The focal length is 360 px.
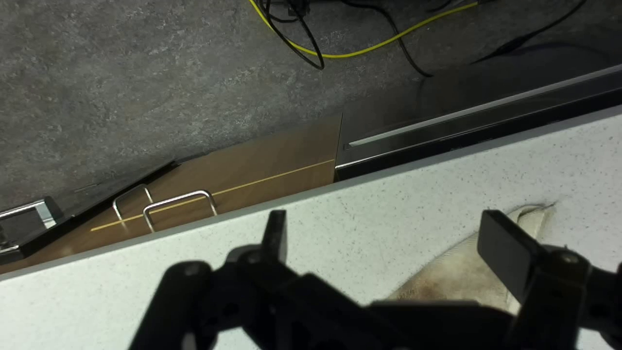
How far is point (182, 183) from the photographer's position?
31.91 inches

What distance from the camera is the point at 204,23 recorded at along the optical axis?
123.7 cm

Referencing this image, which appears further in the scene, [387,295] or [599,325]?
[387,295]

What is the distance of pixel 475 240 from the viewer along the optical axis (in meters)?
0.350

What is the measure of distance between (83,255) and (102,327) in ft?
0.326

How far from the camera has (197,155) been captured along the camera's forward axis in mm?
1399

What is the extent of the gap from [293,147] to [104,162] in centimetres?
107.9

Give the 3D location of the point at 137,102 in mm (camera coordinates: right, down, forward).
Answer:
(-669, -282, 1370)

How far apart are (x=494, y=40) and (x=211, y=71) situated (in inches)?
37.40

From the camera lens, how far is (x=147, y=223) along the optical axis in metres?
0.553

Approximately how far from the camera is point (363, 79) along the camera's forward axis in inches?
47.94

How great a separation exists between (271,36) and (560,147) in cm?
107.2

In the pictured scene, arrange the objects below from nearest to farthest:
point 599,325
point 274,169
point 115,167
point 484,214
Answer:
point 599,325 → point 484,214 → point 274,169 → point 115,167

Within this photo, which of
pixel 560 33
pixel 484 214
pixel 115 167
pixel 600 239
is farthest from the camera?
pixel 115 167

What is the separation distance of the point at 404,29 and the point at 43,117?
143.9 cm

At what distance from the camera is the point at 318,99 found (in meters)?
1.266

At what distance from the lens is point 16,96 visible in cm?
143.2

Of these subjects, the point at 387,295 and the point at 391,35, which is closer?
the point at 387,295

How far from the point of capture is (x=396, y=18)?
1.131m

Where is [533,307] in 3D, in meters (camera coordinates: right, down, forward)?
(0.053, 0.032, 0.085)

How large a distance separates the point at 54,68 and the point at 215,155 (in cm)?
79.9

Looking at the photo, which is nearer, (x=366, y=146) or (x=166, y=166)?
(x=366, y=146)

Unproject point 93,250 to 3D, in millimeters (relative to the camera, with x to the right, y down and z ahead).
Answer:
(-266, 91, 434)
